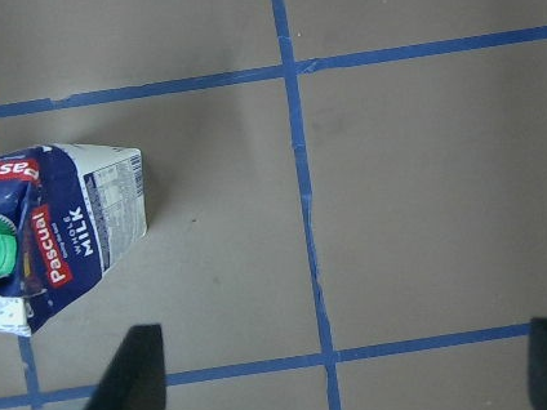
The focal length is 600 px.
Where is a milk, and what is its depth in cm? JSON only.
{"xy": [23, 241], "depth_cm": 29.6}
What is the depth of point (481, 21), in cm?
47.6
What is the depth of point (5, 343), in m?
0.490
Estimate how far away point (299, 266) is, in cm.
48.9
